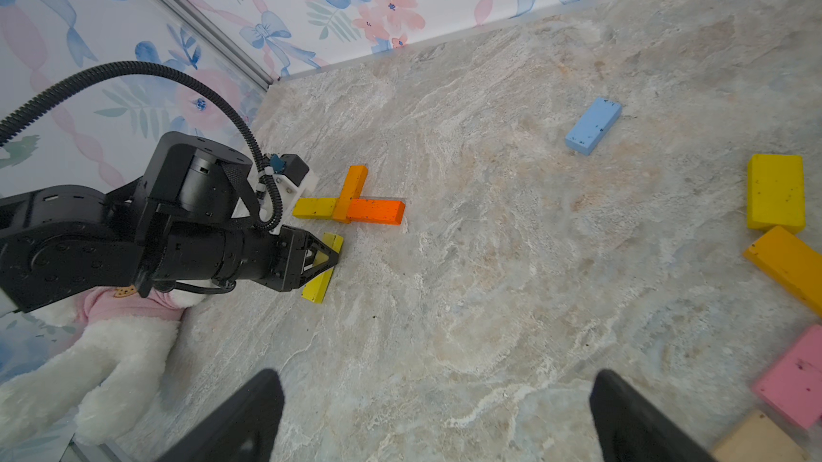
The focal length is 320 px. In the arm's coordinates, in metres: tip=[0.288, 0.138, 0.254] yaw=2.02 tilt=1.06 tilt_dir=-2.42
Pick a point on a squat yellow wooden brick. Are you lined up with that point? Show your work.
Squat yellow wooden brick: pixel (775, 172)
Spot straight below the gripper: (558, 403)
Error right in the image ~ 0.207 m
Error up in the image ~ 0.159 m
Image right, in the arm's axes = (cos(yaw), sin(yaw)) = (cos(2.02), sin(2.02)) = (-0.434, 0.901)
Image up, in the arm's axes = (-sin(yaw), cos(yaw)) = (-0.901, -0.434)
Move = error right * image right + error up * image up = 0.207 * (-0.434, 0.901) + 0.159 * (-0.901, -0.434) = (-0.233, 0.118) m
New position = tip + move = (0.288, 0.138) + (-0.233, 0.118) = (0.055, 0.256) m
Distance to move = sqrt((-0.233)**2 + 0.118**2) = 0.261 m
Lined up (within 0.02 m)? 0.261 >= 0.02, so no
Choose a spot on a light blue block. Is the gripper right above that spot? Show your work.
Light blue block: pixel (605, 110)
Spot straight below the gripper: (558, 403)
Error right in the image ~ 0.100 m
Error up in the image ~ 0.269 m
Image right, in the arm's axes = (cos(yaw), sin(yaw)) = (cos(2.02), sin(2.02)) = (-0.434, 0.901)
Image up, in the arm's axes = (-sin(yaw), cos(yaw)) = (-0.901, -0.434)
Move = error right * image right + error up * image up = 0.100 * (-0.434, 0.901) + 0.269 * (-0.901, -0.434) = (-0.286, -0.027) m
New position = tip + move = (0.288, 0.138) + (-0.286, -0.027) = (0.002, 0.111) m
Distance to move = sqrt((-0.286)**2 + (-0.027)**2) = 0.287 m
Lined up (within 0.02 m)? 0.287 >= 0.02, so no
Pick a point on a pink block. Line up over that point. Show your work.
Pink block: pixel (820, 366)
Spot straight below the gripper: (558, 403)
Error right in the image ~ 0.176 m
Error up in the image ~ 0.022 m
Image right, in the arm's axes = (cos(yaw), sin(yaw)) = (cos(2.02), sin(2.02)) = (-0.434, 0.901)
Image up, in the arm's axes = (-sin(yaw), cos(yaw)) = (-0.901, -0.434)
Move = error right * image right + error up * image up = 0.176 * (-0.434, 0.901) + 0.022 * (-0.901, -0.434) = (-0.096, 0.149) m
New position = tip + move = (0.288, 0.138) + (-0.096, 0.149) = (0.192, 0.287) m
Distance to move = sqrt((-0.096)**2 + 0.149**2) = 0.177 m
Lined up to begin with (within 0.02 m)? 0.177 >= 0.02, so no
